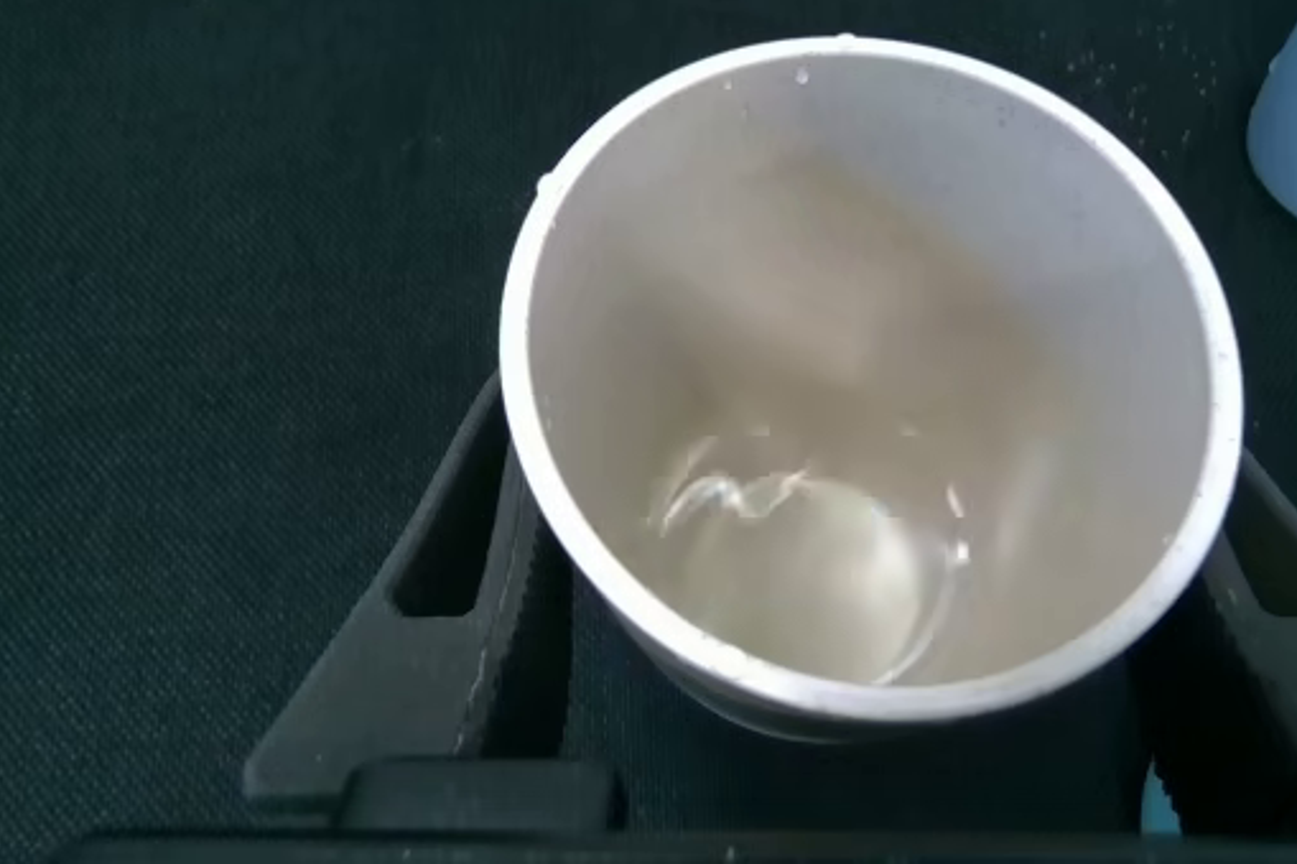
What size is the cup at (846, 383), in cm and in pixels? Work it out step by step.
Physical size ≈ 7.1 cm
Edges: (512, 439), (1226, 320)
Apparent size = √((1226 - 512)² + (439 - 320)²) = 724 px
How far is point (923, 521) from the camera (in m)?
0.147
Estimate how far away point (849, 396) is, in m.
0.144
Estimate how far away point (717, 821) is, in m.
0.159
